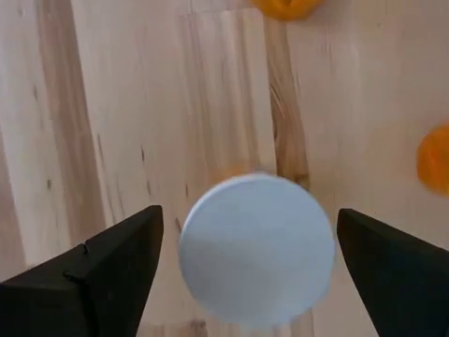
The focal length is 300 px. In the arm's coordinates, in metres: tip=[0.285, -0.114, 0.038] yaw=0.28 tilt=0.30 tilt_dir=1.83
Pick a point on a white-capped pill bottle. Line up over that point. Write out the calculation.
White-capped pill bottle: at (256, 248)
Where the gripper would land: (255, 224)
Error right in the image ≈ -0.002 m
Error up in the image ≈ -0.002 m
Image right, in the arm's axes = (cos(yaw), sin(yaw)) = (cos(0.28), sin(0.28)) = (0.961, 0.276)
Image up, in the arm's axes = (-sin(yaw), cos(yaw)) = (-0.276, 0.961)
Move = error right × image right + error up × image up = -0.002 × (0.961, 0.276) + (-0.002) × (-0.276, 0.961) = (-0.001, -0.002) m
Goal = tip + move = (0.285, -0.114) + (-0.001, -0.002) = (0.284, -0.116) m
Length of the move = √((-0.001)² + (-0.002)²) = 0.002 m
Lined up before the move (within 0.02 m)? 0.002 < 0.02, so yes
